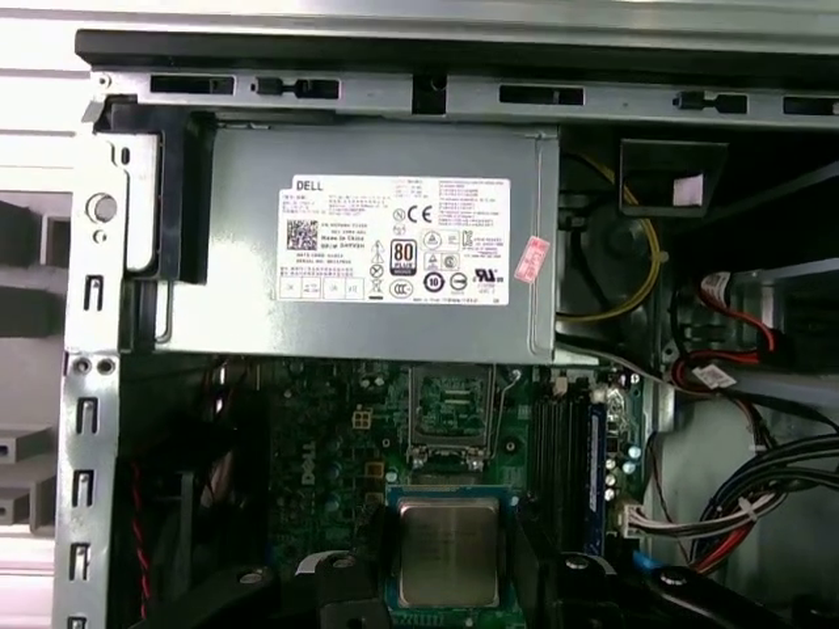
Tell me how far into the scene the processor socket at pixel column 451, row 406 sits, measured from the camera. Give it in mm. About 314 mm.
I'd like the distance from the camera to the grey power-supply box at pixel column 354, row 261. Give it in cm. It's roughly 17.4 cm from the lens.
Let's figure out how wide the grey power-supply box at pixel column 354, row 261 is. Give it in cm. I'd estimate 7.9 cm.
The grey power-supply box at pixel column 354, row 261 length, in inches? I'd put the grey power-supply box at pixel column 354, row 261 at 4.6 in.
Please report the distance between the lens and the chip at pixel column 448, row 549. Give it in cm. The chip at pixel column 448, row 549 sits about 15.2 cm away.
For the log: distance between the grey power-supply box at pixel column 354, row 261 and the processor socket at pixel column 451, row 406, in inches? I get 6.4 in.
